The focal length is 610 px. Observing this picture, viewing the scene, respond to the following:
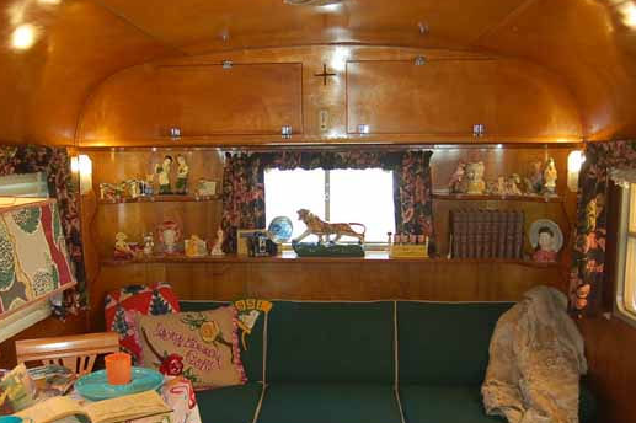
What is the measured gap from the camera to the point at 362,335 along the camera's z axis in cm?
356

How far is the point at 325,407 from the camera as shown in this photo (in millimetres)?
3094

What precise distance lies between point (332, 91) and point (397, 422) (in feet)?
6.11

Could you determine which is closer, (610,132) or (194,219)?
(610,132)

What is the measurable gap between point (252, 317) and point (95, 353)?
113 cm

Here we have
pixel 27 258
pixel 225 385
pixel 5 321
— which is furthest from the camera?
pixel 225 385

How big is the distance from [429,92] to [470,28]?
23.8 inches

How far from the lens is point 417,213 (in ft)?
12.1

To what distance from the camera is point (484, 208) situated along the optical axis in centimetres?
376

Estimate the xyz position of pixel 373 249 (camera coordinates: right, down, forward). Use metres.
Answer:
(0.34, 0.24, 3.85)

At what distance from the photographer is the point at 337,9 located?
274 centimetres

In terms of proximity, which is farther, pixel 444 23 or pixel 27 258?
pixel 444 23

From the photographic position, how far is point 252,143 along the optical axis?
11.8 ft

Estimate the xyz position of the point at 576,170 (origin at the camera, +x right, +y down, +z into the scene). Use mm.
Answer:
(1452, -229, 3558)

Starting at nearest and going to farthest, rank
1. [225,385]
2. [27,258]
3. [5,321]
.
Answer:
[27,258] → [5,321] → [225,385]

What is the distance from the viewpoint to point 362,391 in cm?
334

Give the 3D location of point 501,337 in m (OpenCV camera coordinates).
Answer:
(1.00, 0.69, 3.40)

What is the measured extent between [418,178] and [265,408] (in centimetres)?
160

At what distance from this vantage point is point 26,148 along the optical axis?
2894 millimetres

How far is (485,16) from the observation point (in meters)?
2.79

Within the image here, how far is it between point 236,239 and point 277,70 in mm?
1029

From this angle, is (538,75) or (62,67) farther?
(538,75)

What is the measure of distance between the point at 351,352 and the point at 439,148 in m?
1.31
